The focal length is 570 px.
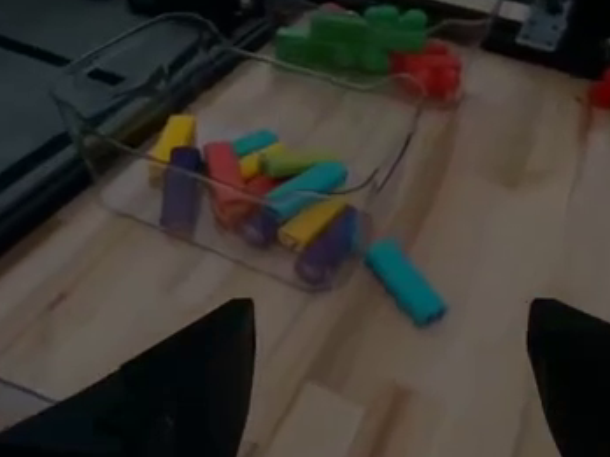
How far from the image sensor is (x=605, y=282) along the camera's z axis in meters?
0.439

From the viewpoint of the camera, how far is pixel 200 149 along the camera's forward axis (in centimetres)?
54.7

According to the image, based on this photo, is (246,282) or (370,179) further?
(370,179)

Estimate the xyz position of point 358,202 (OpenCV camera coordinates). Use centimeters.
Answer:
(4.8, -2.3, 49.9)

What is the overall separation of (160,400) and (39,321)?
37.3 cm

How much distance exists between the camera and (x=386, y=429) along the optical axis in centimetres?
34.8

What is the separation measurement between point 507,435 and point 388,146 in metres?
0.305

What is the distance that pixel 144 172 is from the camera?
516 millimetres

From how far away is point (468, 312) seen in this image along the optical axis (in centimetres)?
41.6

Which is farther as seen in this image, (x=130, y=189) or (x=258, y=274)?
(x=130, y=189)

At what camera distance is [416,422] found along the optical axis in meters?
0.351

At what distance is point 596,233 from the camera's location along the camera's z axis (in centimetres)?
48.0

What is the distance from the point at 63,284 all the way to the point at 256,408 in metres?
0.175

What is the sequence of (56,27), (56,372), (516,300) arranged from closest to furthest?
(56,372)
(516,300)
(56,27)

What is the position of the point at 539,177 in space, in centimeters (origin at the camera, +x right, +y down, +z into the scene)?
(22.8, -4.9, 53.5)

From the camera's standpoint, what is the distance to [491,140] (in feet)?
1.889

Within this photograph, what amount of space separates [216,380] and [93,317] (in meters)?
0.350

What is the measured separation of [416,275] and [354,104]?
0.260 m

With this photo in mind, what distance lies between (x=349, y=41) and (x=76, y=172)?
0.322 meters

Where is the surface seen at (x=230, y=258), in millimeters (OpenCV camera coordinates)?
(-57, 23, 447)

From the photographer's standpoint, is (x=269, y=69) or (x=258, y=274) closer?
(x=258, y=274)

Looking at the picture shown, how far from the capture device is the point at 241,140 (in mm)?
528

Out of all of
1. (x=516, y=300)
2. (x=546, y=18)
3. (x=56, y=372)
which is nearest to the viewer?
(x=56, y=372)
